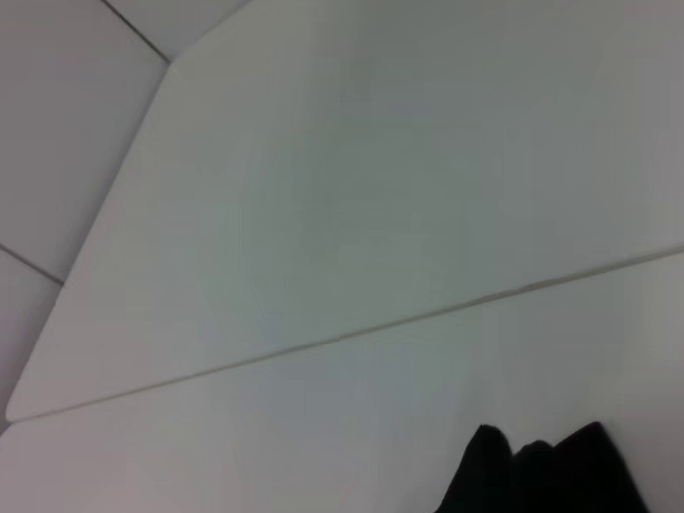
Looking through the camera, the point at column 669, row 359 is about 27.8 cm away.
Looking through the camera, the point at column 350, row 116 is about 57.4 cm away.
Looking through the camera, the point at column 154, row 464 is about 47.7 cm away.
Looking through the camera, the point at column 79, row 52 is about 90.2 cm away.
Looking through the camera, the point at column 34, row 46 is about 85.3 cm away.
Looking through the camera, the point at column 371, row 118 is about 54.9 cm away.
